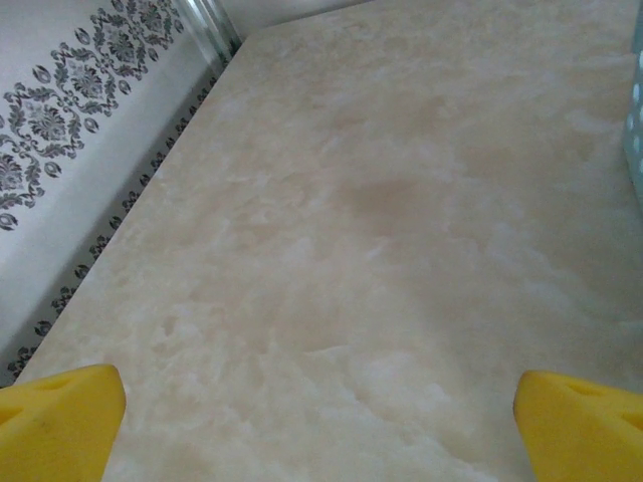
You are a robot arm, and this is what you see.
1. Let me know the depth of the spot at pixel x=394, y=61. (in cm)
It's 32.5 cm away.
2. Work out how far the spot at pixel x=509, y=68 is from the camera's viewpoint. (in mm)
Roughly 267 mm from the viewpoint.
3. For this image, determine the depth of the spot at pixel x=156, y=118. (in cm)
Depth: 44.7 cm.
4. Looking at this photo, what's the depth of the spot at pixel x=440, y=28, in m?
The depth is 0.329 m.
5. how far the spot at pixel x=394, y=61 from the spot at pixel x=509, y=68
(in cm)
I get 9.4 cm.
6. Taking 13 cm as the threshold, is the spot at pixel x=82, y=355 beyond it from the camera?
Yes
